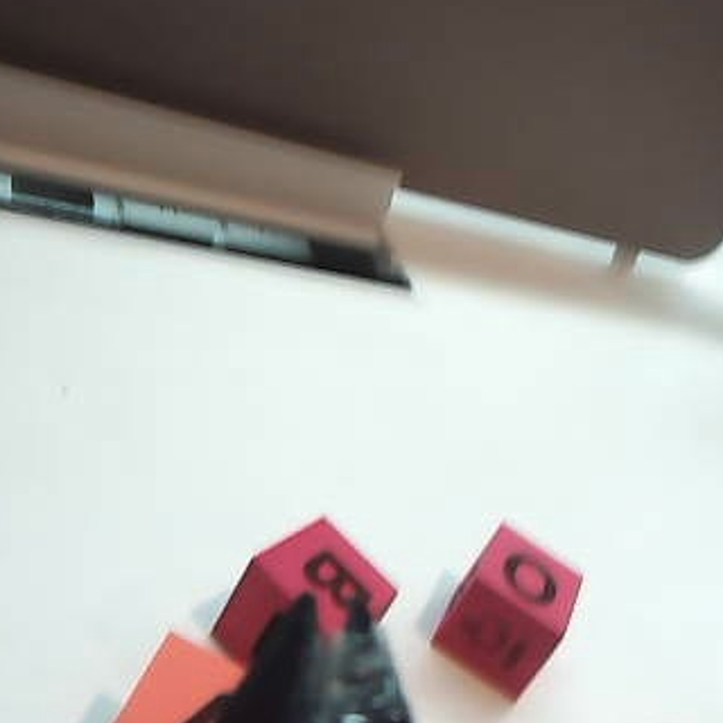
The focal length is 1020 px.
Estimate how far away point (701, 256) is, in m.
1.11
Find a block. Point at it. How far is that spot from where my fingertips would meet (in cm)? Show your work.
Where the fingertips would meet: at (328, 637), depth ≈ 9.5 cm
Block: at (507, 620), depth ≈ 49.7 cm
Forward = object depth - fingertip depth = 49.7 - 9.5 = 40.2 cm
Right of the fingertips ≈ 4.7 cm
Down from the fingertips ≈ 15.3 cm
Straight-line distance = √(forward² + right² + down²) = √(40.2² + 4.7² + 15.3²) = 43.3 cm
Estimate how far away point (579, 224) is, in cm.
101.5
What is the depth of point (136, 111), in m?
0.76
